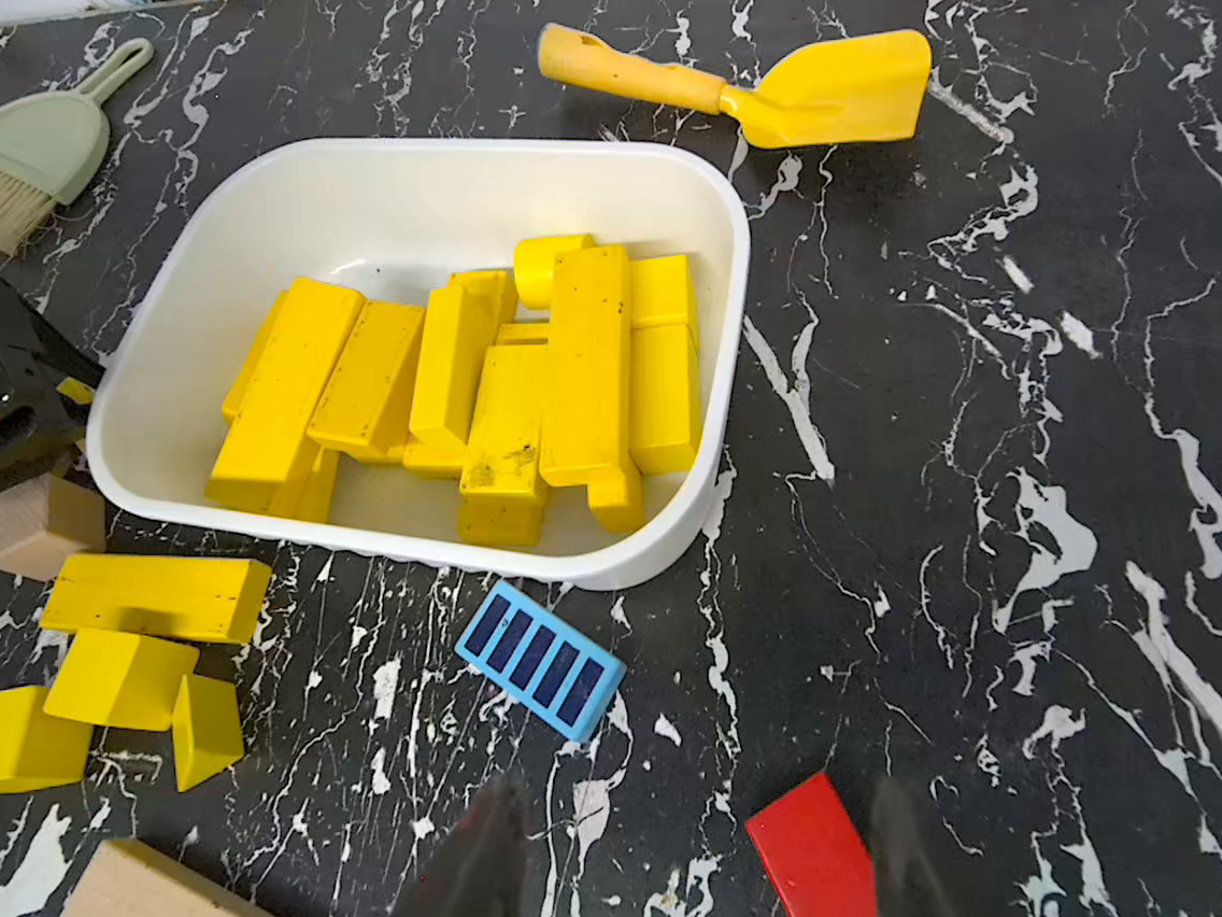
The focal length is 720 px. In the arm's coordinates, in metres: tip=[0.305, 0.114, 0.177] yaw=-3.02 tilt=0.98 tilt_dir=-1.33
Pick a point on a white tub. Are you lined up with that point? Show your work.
White tub: pixel (374, 215)
Going straight down, the gripper lands at: (782, 823)
Offset right in the picture ≈ -0.180 m
Offset up in the picture ≈ 0.235 m
Picture right, in the arm's axes = (cos(yaw), sin(yaw)) = (cos(-3.02), sin(-3.02)) = (-0.993, -0.121)
Picture up, in the arm's axes = (-sin(yaw), cos(yaw)) = (0.121, -0.993)
Move = offset right × picture right + offset up × picture up = -0.180 × (-0.993, -0.121) + 0.235 × (0.121, -0.993) = (0.207, -0.212) m
Goal = tip + move = (0.305, 0.114) + (0.207, -0.212) = (0.512, -0.098) m
Length of the move = √(0.207² + (-0.212)²) = 0.296 m
Lined up (within 0.02 m)? 0.296 ≥ 0.02, so no
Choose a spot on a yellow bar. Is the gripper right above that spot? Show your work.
Yellow bar: pixel (359, 417)
Going straight down, the gripper lands at: (782, 823)
Offset right in the picture ≈ -0.154 m
Offset up in the picture ≈ 0.128 m
Picture right, in the arm's axes = (cos(yaw), sin(yaw)) = (cos(-3.02), sin(-3.02)) = (-0.993, -0.121)
Picture up, in the arm's axes = (-sin(yaw), cos(yaw)) = (0.121, -0.993)
Move = offset right × picture right + offset up × picture up = -0.154 × (-0.993, -0.121) + 0.128 × (0.121, -0.993) = (0.168, -0.108) m
Goal = tip + move = (0.305, 0.114) + (0.168, -0.108) = (0.473, 0.006) m
Length of the move = √(0.168² + (-0.108)²) = 0.200 m
Lined up (within 0.02 m)? 0.200 ≥ 0.02, so no
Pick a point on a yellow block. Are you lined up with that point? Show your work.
Yellow block: pixel (23, 749)
Going straight down, the gripper lands at: (782, 823)
Offset right in the picture ≈ -0.274 m
Offset up in the picture ≈ 0.019 m
Picture right, in the arm's axes = (cos(yaw), sin(yaw)) = (cos(-3.02), sin(-3.02)) = (-0.993, -0.121)
Picture up, in the arm's axes = (-sin(yaw), cos(yaw)) = (0.121, -0.993)
Move = offset right × picture right + offset up × picture up = -0.274 × (-0.993, -0.121) + 0.019 × (0.121, -0.993) = (0.274, 0.014) m
Goal = tip + move = (0.305, 0.114) + (0.274, 0.014) = (0.579, 0.128) m
Length of the move = √(0.274² + 0.014²) = 0.274 m
Lined up (within 0.02 m)? 0.274 ≥ 0.02, so no
